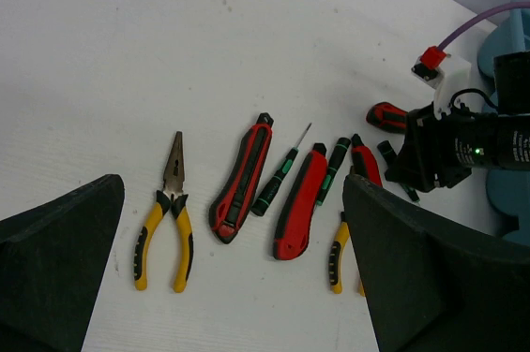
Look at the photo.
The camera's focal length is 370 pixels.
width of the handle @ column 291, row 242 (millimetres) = 32
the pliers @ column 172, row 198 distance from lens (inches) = 14.7
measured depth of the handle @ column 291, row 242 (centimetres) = 40.2
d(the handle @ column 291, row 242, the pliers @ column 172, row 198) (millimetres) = 139
